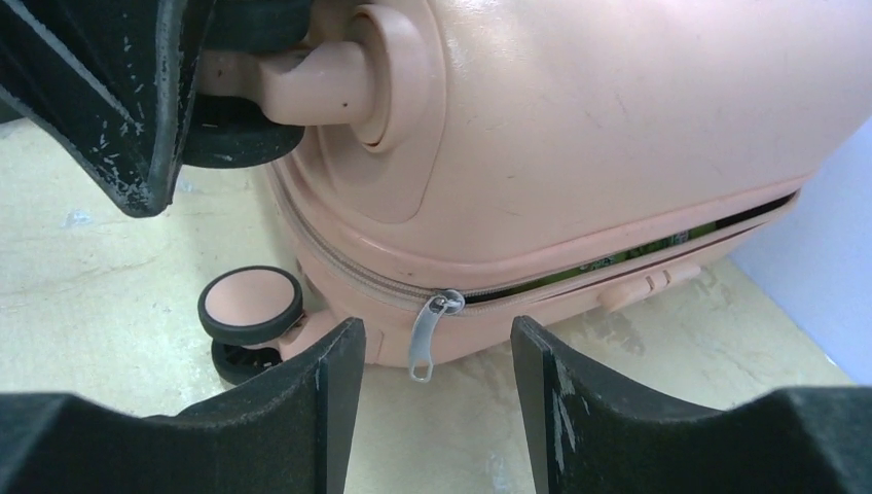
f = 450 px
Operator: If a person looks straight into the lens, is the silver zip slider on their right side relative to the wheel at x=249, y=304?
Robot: No.
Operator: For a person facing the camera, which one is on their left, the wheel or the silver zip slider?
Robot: The silver zip slider.
